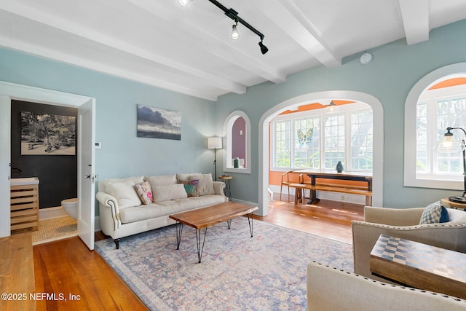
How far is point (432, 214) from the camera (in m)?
1.668
